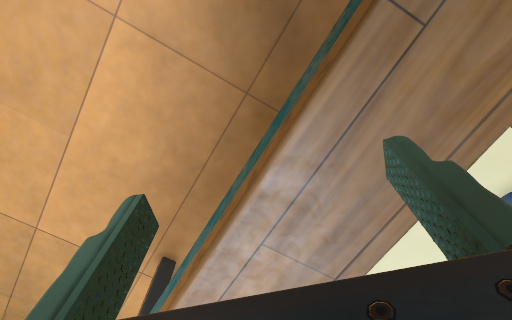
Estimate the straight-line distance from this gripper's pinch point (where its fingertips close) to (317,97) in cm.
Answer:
24.7

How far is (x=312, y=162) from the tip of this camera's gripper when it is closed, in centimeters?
26.5

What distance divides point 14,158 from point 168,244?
709mm

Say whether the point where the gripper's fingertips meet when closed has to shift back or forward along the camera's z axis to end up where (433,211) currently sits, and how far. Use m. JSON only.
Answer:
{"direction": "back", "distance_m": 0.049}

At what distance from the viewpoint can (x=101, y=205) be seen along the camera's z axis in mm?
1387

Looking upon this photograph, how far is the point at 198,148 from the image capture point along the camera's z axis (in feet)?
4.169

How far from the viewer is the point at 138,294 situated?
160.1cm

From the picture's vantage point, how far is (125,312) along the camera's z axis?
1654mm

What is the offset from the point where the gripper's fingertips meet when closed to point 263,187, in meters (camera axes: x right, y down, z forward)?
(0.006, 0.024, 0.272)

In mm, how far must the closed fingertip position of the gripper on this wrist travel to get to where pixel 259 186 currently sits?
272

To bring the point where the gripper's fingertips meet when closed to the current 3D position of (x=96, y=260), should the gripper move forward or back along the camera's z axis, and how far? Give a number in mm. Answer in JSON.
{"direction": "back", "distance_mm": 39}

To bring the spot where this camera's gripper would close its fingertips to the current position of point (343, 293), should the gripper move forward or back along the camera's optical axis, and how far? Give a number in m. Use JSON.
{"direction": "back", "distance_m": 0.093}

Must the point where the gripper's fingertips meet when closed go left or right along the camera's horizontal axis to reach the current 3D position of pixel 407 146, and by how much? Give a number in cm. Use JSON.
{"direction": "right", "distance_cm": 5.6}

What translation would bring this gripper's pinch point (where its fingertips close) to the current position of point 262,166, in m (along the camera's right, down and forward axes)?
(0.005, -0.003, 0.268)

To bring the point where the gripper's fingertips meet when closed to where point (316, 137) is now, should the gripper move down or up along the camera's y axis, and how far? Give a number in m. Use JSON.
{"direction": "up", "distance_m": 0.039}

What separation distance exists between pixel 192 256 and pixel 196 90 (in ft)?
2.415

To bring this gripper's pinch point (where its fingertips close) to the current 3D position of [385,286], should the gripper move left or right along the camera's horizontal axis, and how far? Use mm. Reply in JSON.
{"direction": "right", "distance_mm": 20}

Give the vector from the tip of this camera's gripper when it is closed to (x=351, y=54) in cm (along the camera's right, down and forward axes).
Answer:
(10.0, -12.6, 20.1)

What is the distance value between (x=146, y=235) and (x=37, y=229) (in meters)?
1.613

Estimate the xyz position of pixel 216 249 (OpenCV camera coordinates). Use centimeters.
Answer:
(-5.7, 12.9, 46.8)
